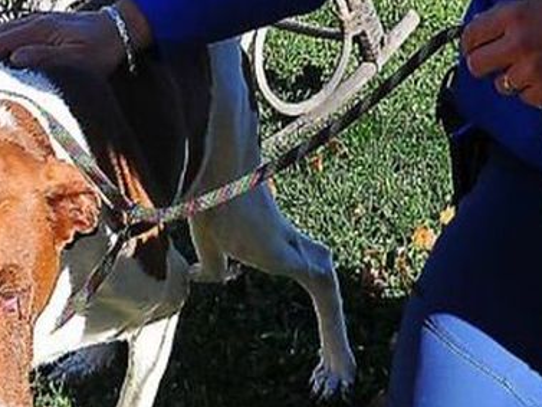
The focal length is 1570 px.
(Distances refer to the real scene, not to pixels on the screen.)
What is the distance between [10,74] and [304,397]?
5.27 ft

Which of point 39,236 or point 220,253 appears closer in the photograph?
point 39,236

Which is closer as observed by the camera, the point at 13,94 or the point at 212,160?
the point at 13,94

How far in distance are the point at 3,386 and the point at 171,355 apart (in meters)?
1.79

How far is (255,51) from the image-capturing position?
5.47 metres

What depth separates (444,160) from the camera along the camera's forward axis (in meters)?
5.39

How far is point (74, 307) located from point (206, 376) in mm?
1290

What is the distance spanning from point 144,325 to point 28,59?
2.90 feet

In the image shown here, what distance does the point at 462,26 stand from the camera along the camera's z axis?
2.60m

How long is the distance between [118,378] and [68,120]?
149 cm

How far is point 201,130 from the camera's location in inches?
146

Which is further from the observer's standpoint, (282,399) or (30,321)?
(282,399)

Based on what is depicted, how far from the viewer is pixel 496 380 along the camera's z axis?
2569 millimetres

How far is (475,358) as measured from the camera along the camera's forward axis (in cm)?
257

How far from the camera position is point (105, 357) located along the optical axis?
14.5 feet

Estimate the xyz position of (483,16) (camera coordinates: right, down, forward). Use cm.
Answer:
(32, -28, 234)

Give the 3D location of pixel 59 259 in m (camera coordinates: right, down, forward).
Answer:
(-0.39, 0.10, 2.86)

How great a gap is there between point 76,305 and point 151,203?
1.04ft

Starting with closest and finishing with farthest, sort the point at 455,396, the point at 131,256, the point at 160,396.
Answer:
the point at 455,396 < the point at 131,256 < the point at 160,396

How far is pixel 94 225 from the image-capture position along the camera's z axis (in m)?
2.83

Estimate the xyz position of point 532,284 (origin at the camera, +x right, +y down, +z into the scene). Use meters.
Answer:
(0.44, 0.13, 2.63)

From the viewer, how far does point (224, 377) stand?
14.3 ft

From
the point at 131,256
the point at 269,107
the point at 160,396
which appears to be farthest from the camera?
the point at 269,107
